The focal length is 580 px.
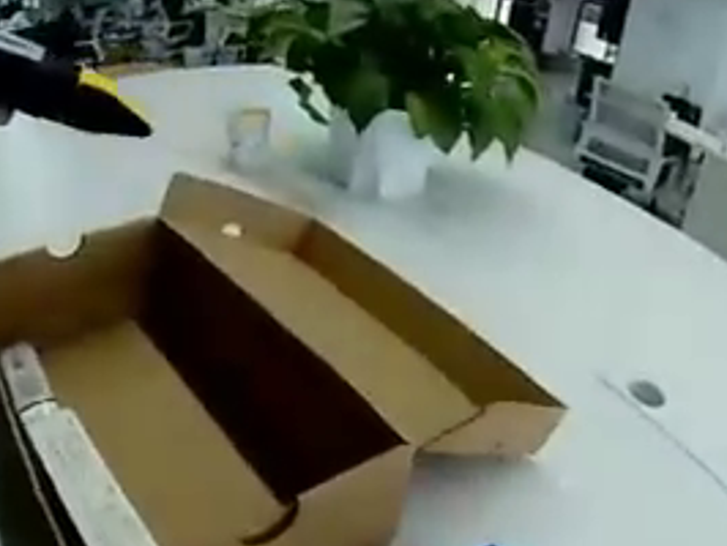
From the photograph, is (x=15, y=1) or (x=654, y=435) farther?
(x=15, y=1)

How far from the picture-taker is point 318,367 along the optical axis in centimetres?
29.5

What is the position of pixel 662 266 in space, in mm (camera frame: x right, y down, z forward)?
(443, -38, 789)

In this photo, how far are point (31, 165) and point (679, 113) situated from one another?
530.0 centimetres

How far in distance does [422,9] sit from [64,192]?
0.507 m

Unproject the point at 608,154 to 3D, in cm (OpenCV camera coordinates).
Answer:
(138.5, -76.2, 310.6)

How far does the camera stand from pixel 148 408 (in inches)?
14.31

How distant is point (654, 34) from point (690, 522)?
18.528ft

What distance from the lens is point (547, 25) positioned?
576.5cm

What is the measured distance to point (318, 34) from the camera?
68.2 cm

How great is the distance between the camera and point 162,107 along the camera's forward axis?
1187mm

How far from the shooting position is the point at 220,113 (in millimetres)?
1149

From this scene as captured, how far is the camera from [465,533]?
0.313 m

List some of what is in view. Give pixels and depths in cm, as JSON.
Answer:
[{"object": "potted plant", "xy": [403, 61], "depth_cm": 66.0}, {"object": "box", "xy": [157, 429], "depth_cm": 34.7}]

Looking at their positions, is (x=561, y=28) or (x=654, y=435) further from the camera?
(x=561, y=28)

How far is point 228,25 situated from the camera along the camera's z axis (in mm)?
5203

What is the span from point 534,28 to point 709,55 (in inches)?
78.69
